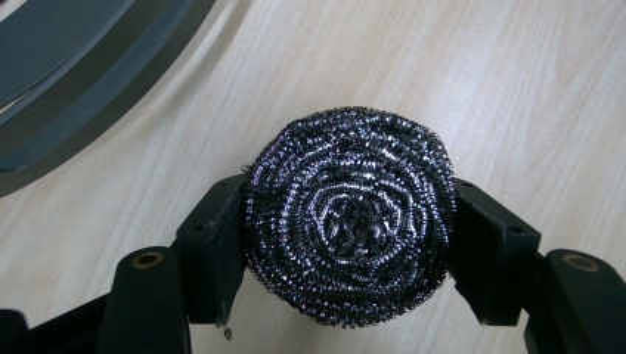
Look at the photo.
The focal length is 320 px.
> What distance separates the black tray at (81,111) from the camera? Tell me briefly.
Close to 12.1 centimetres.
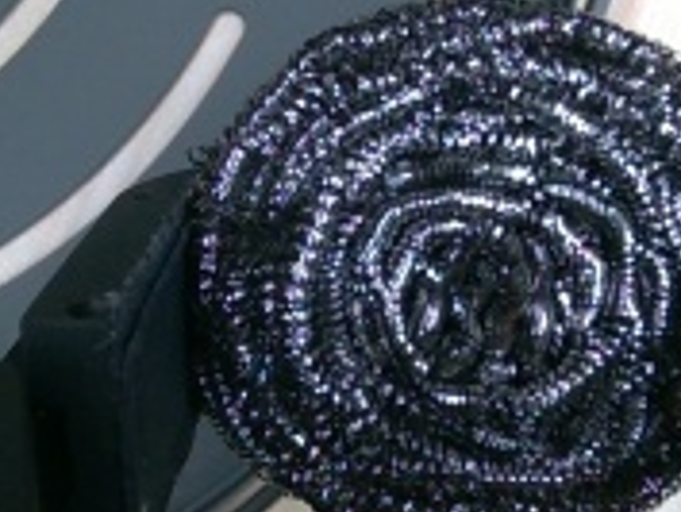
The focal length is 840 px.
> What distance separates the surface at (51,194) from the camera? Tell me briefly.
Close to 19.4 centimetres.
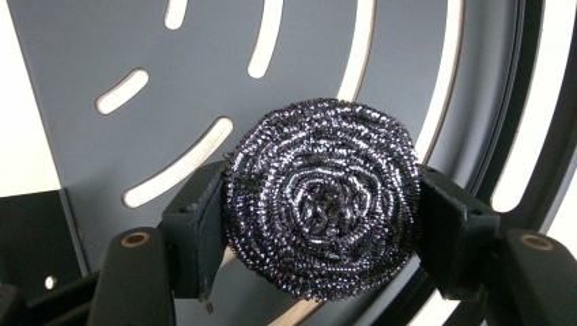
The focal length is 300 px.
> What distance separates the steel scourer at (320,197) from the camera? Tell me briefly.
Close to 8.1 centimetres.
